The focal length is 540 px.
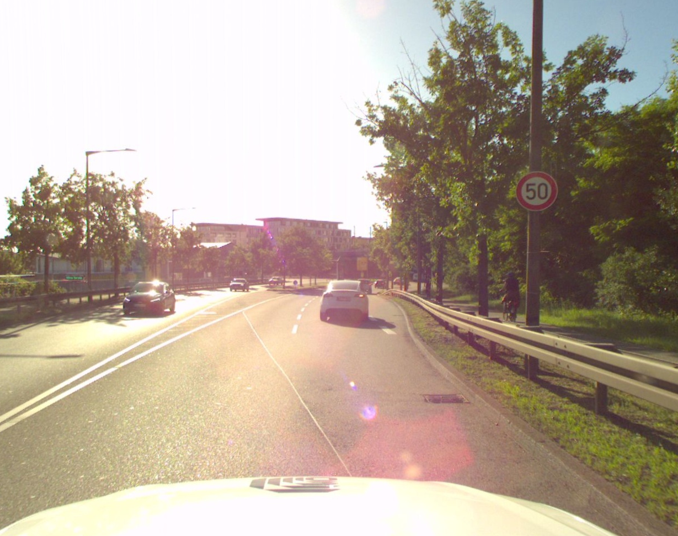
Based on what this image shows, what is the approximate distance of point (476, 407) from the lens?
674 centimetres

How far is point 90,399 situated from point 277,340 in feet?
24.3

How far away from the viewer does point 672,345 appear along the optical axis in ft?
37.2

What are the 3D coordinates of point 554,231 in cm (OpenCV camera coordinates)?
(1030, -176, 2749)

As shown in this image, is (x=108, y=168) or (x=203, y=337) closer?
(x=203, y=337)

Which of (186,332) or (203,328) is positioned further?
(203,328)

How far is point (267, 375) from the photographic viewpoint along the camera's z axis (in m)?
8.91

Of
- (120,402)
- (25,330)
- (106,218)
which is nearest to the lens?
(120,402)

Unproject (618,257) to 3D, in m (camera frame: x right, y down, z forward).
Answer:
(10.55, -0.38, 21.80)

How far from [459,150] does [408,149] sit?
1.19 meters

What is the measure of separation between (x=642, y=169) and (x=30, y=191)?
1007 inches

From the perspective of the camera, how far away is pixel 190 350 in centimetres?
1166

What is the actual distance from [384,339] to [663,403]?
10892 mm

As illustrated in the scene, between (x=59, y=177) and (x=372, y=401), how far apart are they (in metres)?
22.2

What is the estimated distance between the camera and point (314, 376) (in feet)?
28.7

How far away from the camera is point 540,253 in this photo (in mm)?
29174

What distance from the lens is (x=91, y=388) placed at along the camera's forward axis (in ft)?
24.1

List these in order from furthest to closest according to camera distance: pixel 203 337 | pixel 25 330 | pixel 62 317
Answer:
1. pixel 62 317
2. pixel 25 330
3. pixel 203 337

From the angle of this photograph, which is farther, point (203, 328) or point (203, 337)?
point (203, 328)

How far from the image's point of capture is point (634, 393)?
14.5ft

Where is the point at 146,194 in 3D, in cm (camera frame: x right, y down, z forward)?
(-1352, -504, 3584)

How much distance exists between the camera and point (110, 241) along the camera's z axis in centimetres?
3399

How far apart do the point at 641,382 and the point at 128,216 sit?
1389 inches
